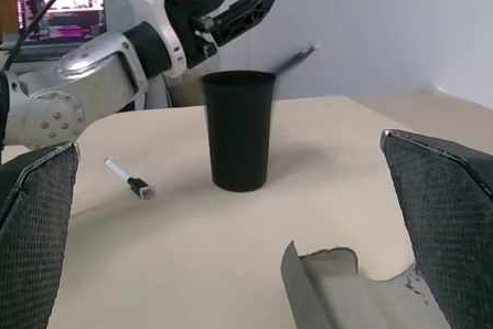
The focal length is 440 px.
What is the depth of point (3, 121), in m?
0.317
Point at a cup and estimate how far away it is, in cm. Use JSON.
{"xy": [229, 129], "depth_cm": 43.4}
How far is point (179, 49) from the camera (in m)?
0.375
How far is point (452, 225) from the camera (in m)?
0.075
